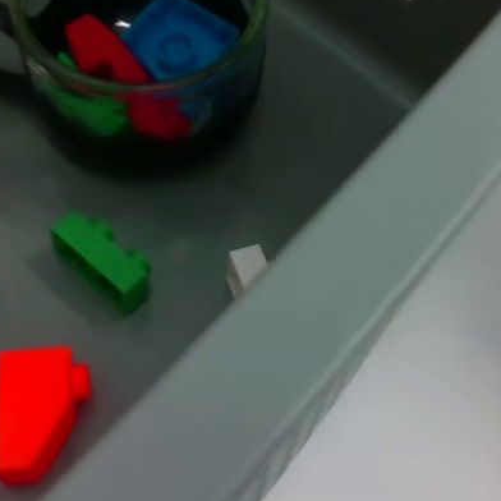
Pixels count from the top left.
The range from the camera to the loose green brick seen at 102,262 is 21cm.
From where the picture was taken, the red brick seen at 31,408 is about 19cm away.
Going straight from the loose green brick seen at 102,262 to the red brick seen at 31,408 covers 4cm.
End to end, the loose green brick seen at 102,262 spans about 3cm.
